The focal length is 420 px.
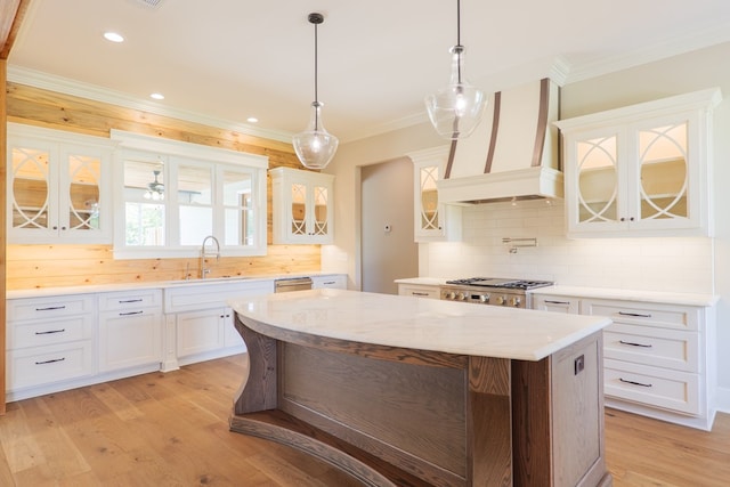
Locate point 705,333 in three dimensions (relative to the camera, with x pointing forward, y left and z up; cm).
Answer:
(279, -229, -60)

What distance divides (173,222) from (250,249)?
0.98 meters

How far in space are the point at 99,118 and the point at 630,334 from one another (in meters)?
5.15

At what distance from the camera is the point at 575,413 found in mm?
1804

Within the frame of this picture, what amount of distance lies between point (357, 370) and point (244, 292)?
2846 mm

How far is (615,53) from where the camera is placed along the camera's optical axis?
135 inches

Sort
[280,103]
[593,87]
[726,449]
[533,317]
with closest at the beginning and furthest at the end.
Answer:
[533,317] < [726,449] < [593,87] < [280,103]

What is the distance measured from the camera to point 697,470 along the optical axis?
2.30 metres

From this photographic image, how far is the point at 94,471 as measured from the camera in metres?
2.32

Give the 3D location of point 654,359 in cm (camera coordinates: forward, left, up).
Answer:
(295, -205, -83)

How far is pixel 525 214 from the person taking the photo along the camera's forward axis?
4.16 m

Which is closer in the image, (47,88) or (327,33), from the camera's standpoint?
(327,33)

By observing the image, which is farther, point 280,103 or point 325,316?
point 280,103

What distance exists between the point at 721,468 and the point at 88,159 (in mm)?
5257

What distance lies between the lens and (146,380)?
3.88 metres

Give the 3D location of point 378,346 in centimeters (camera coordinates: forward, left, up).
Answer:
(174, -5, -43)

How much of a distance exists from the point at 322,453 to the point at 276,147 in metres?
4.36

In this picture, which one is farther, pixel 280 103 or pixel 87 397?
pixel 280 103

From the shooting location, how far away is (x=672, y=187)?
3.11 meters

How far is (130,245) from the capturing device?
4.32m

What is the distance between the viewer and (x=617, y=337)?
10.3 feet

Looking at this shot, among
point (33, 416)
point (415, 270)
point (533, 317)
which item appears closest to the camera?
point (533, 317)

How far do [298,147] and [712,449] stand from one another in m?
3.29
